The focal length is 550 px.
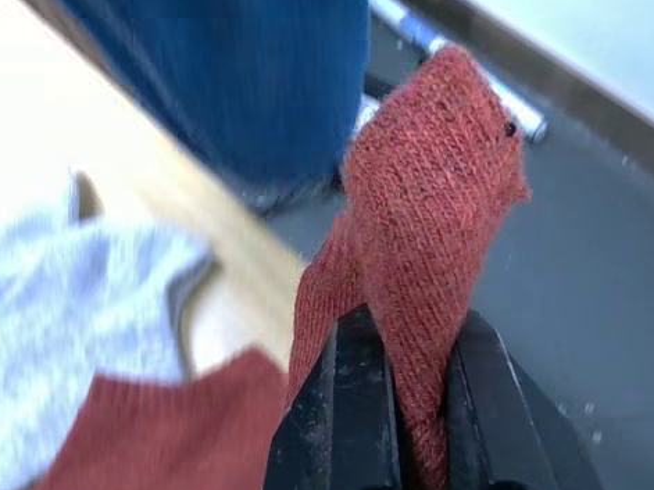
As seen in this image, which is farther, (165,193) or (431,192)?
(165,193)

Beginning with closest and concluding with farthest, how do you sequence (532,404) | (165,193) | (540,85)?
(532,404)
(165,193)
(540,85)

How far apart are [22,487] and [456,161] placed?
0.209 m

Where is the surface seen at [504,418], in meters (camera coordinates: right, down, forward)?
(0.020, 0.019, 0.059)

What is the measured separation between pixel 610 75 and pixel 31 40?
88.6 cm

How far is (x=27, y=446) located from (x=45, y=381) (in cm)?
2.4

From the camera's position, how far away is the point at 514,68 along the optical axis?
1.013 meters

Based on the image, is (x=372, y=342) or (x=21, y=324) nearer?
(x=372, y=342)

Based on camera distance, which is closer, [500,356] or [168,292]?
[500,356]

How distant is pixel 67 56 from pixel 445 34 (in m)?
0.931

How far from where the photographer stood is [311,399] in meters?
0.063

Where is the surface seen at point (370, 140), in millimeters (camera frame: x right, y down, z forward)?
(5, -13, 67)

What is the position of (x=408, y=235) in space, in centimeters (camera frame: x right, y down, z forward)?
(1.0, -0.1, 6.3)

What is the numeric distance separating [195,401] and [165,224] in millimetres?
80

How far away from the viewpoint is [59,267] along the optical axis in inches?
9.35

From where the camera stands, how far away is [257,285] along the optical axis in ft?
0.766

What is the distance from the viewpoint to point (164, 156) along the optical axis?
26.7 cm

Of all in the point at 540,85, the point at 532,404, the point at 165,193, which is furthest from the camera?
the point at 540,85

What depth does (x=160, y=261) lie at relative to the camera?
0.767 ft

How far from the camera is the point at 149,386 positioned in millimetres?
208

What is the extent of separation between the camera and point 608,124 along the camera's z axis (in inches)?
36.40

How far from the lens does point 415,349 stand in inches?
2.58

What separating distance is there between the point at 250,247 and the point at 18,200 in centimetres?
11.1
